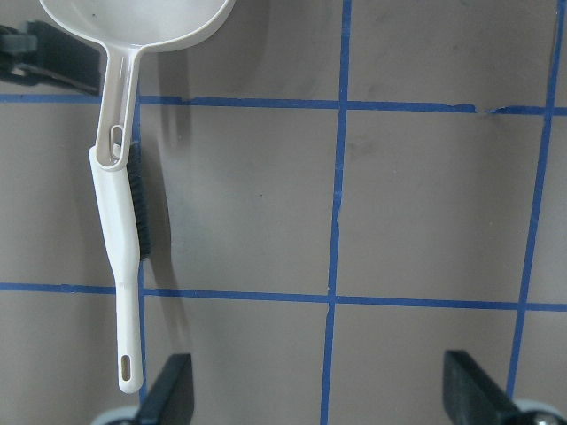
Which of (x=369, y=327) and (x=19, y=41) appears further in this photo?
(x=369, y=327)

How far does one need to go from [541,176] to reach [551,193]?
0.95 inches

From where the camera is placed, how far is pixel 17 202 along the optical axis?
50.8cm

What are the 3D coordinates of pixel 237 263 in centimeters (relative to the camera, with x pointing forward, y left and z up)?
(51.2, 6.4, -6.7)

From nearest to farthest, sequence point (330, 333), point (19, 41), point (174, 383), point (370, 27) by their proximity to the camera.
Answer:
point (174, 383), point (19, 41), point (370, 27), point (330, 333)

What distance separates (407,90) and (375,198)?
0.13m

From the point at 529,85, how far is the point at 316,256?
1.033 feet

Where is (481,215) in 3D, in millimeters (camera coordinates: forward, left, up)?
(492, -232, -7)

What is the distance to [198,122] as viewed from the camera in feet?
1.59

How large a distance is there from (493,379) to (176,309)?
1.374ft

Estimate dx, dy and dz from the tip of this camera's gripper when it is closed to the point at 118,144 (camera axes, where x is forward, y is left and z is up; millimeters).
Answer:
(266, 188, 128)

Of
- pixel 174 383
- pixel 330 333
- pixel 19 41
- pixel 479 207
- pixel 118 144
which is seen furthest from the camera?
pixel 330 333

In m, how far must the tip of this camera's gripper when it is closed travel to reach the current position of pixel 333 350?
0.39

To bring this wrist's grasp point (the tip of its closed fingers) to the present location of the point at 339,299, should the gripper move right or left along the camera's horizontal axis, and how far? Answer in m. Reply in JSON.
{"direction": "right", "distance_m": 0.053}

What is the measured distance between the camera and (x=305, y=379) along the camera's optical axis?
535 mm

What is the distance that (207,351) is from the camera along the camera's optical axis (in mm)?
533

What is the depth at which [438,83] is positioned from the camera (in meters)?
0.47

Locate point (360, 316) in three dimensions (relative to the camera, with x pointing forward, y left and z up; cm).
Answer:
(51.8, -9.0, -13.5)

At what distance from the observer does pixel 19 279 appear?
1.721 ft

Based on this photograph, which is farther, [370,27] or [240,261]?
[240,261]

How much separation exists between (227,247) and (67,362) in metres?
0.27

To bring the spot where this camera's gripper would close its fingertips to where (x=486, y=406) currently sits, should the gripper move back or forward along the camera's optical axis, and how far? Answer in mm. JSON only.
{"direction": "back", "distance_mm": 46}

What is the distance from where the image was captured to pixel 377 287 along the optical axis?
0.51m

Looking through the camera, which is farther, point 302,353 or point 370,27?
point 302,353

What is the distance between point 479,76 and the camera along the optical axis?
1.527ft

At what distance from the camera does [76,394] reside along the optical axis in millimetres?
550

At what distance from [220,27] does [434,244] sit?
36.0cm
